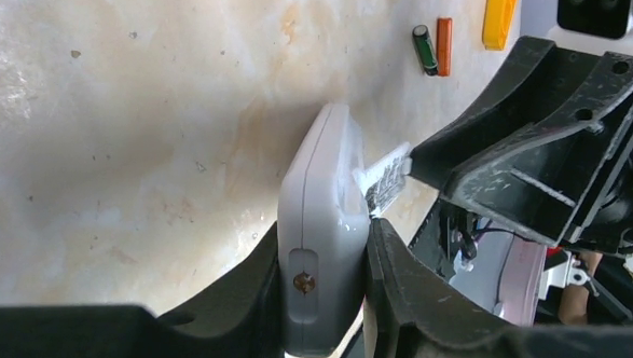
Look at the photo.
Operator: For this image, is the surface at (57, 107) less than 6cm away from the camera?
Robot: No
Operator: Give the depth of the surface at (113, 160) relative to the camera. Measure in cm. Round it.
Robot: 13cm
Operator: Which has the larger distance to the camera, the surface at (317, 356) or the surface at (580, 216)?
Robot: The surface at (580, 216)
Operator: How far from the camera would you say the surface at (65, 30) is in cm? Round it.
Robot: 12cm
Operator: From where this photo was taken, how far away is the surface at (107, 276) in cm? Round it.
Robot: 14cm
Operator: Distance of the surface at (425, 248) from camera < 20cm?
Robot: No
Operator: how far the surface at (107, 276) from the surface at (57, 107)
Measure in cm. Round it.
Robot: 5cm
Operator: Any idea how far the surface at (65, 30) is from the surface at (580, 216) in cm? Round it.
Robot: 24cm
